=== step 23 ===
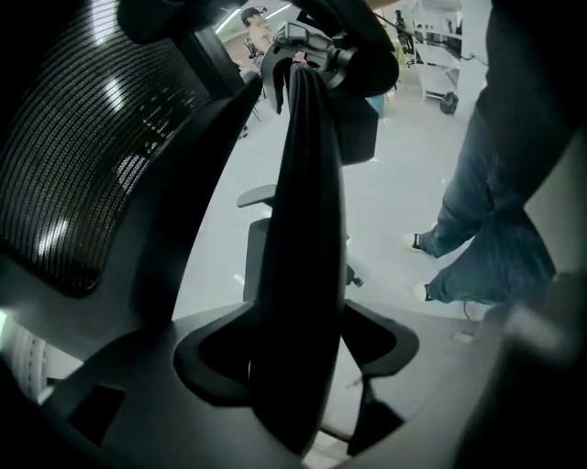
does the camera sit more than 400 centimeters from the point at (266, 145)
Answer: No
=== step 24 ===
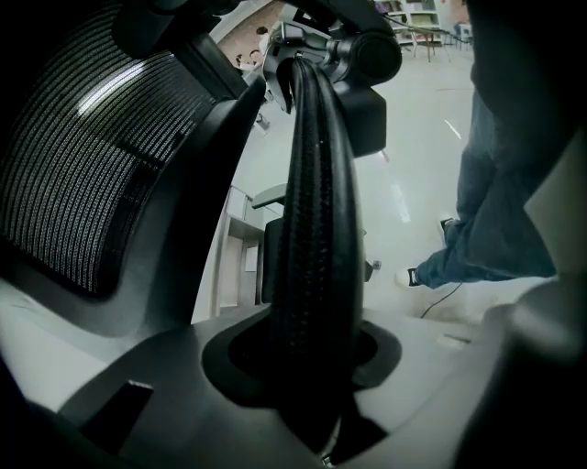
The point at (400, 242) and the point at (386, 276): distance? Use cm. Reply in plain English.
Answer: From the point at (400, 242) to the point at (386, 276) it is 25.9 centimeters.
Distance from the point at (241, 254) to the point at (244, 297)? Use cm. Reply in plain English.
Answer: From the point at (244, 297) to the point at (241, 254) it is 37.0 centimeters.
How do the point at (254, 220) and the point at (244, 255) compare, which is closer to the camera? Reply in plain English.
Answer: Out of the point at (254, 220) and the point at (244, 255), closest to the camera is the point at (254, 220).
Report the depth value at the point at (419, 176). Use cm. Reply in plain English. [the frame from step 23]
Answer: The depth of the point at (419, 176) is 93.4 centimeters.
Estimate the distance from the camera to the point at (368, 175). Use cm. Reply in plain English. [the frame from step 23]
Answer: Seen from the camera, the point at (368, 175) lies at a depth of 115.1 centimeters.
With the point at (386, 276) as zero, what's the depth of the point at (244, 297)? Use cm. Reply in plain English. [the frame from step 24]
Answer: From the camera, the point at (244, 297) is more distant than the point at (386, 276) by 18.2 centimeters.
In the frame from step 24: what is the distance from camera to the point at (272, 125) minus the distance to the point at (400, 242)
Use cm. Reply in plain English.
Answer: Along the optical axis, the point at (272, 125) lies beyond the point at (400, 242) by 156.5 centimeters.
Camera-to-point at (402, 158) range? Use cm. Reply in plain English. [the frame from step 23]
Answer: From the lens, the point at (402, 158) is about 105.6 centimeters away.
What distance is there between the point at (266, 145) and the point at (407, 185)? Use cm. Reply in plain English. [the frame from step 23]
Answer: Taking depth into account, the point at (266, 145) and the point at (407, 185) are 211.0 centimeters apart.
